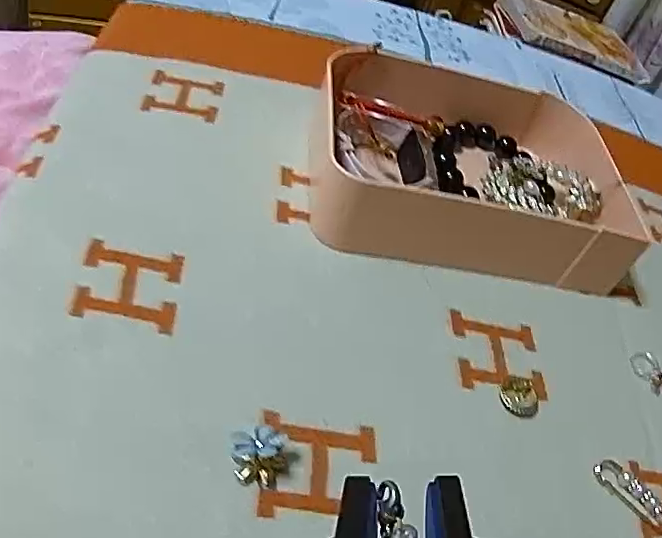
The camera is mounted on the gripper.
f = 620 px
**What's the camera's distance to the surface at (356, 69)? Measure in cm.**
36.0 cm.

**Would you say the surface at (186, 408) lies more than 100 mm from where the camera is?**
Yes.

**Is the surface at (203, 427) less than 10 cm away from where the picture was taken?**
No.

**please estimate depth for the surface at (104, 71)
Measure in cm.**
36.0 cm.

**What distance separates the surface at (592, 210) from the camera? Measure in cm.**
34.3 cm.

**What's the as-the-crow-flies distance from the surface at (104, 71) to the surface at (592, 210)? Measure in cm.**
31.2 cm.

